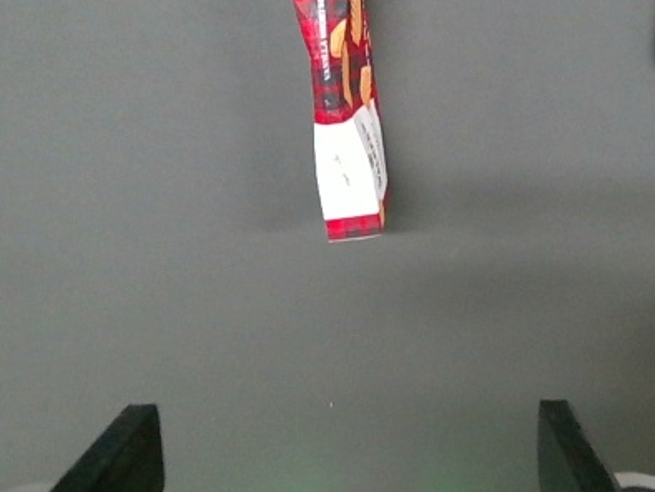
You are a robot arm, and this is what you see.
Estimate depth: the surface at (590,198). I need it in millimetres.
558 mm.
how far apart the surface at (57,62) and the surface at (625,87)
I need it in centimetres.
48.6 cm.
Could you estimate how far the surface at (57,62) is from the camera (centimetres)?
56.2 cm.
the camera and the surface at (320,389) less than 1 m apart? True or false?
True.
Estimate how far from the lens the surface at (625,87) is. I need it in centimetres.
51.9 cm.
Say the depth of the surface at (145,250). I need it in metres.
0.619 m.
